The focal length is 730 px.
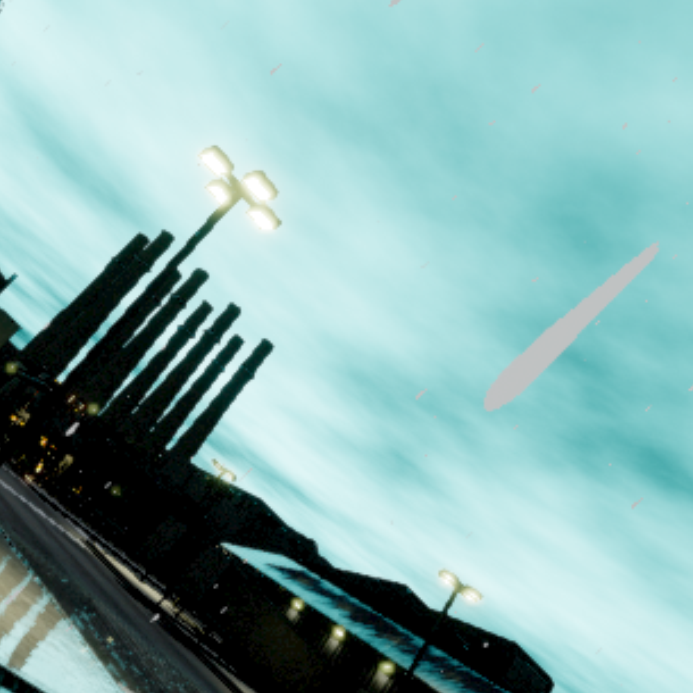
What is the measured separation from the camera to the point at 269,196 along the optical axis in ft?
52.6

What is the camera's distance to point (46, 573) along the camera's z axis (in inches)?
931

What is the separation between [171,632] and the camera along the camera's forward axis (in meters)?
38.2

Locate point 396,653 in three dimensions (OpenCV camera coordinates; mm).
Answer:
(2435, 16594, 41929)

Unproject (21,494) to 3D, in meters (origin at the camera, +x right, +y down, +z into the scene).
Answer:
(-22.13, 9.81, 48.14)

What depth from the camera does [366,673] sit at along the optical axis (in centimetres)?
4813

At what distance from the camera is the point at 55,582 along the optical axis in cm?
2335

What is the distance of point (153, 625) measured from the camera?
34.3 metres

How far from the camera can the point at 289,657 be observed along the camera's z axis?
134 feet

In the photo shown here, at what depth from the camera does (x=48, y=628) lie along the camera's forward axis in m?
14.7

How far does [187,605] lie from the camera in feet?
139

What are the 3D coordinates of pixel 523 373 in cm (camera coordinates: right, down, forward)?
(20, 3, 86)
